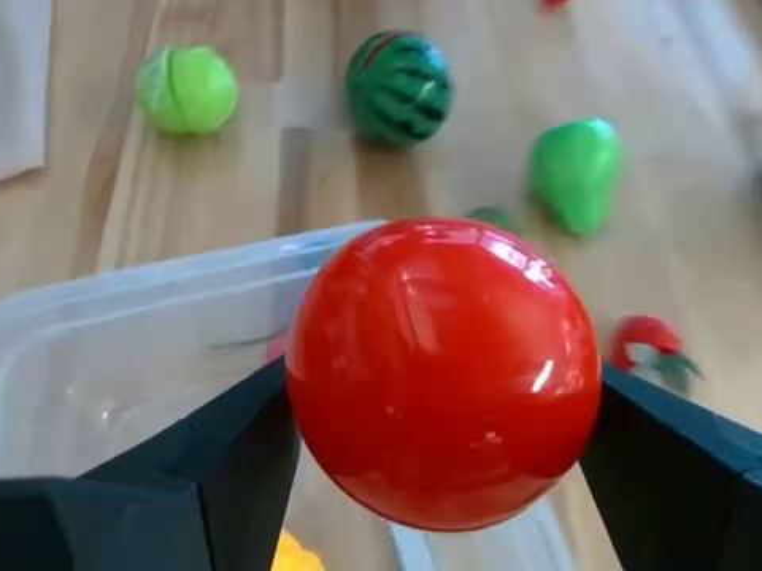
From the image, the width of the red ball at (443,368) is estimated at 5.0 cm.
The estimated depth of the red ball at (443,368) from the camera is 7.3 cm.
